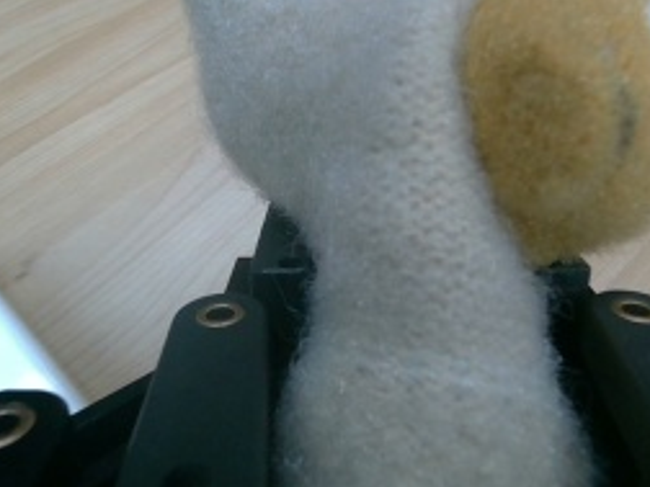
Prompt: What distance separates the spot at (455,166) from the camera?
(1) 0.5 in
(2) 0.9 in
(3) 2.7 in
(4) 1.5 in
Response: 3

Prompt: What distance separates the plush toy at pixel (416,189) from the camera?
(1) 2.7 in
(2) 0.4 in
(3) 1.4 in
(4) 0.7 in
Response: 1

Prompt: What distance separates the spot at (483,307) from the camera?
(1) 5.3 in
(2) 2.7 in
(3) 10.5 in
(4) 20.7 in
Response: 2

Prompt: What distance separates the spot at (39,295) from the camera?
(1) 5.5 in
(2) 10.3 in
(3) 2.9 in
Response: 2

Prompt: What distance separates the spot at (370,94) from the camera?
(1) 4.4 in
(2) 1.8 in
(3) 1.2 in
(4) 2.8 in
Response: 4

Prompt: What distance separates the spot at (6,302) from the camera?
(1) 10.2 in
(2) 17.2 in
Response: 1

